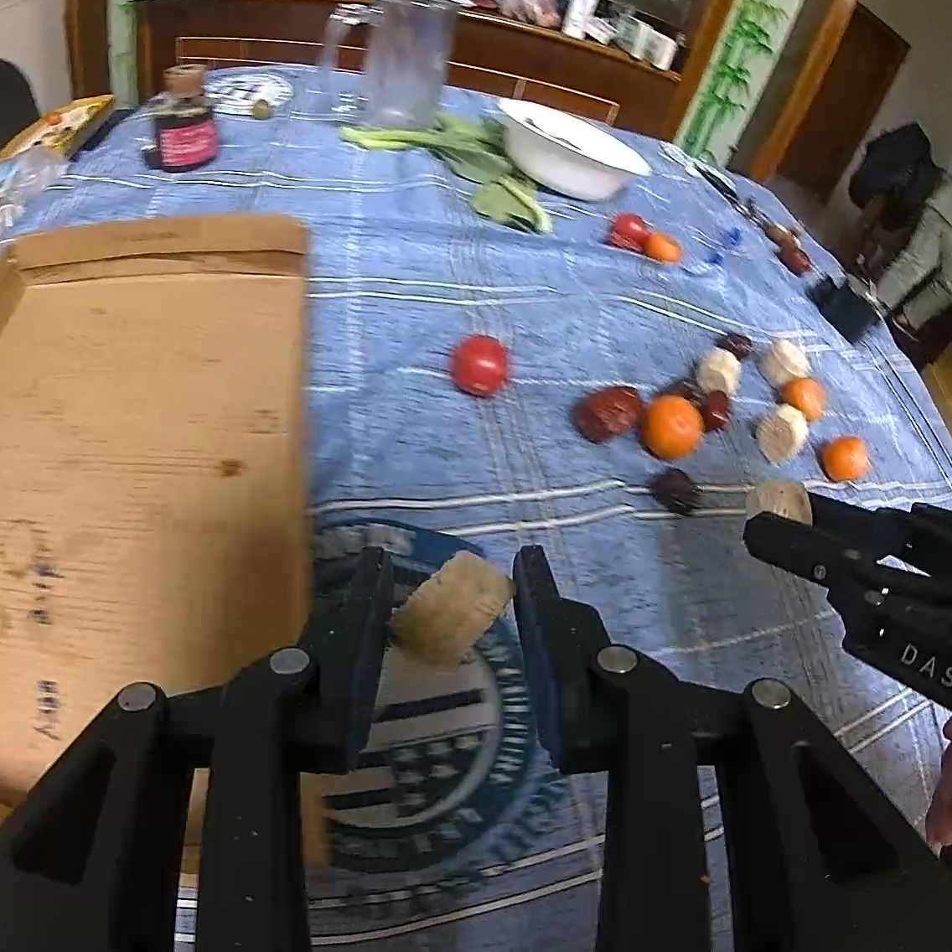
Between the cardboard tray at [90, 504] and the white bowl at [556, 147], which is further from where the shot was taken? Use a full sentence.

Between the white bowl at [556, 147] and the cardboard tray at [90, 504], the one lying at greater depth is the white bowl.

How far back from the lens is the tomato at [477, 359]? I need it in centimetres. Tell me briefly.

The tomato at [477, 359] sits 24.8 centimetres from the camera.

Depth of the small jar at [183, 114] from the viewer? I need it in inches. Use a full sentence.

The estimated depth of the small jar at [183, 114] from the camera is 12.3 inches.

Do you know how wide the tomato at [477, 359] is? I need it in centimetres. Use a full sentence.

To grasp the tomato at [477, 359], the gripper must open about 2.8 centimetres.

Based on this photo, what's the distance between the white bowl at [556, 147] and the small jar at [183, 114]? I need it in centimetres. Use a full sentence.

The real-world distance between the white bowl at [556, 147] and the small jar at [183, 114] is approximately 30.6 centimetres.

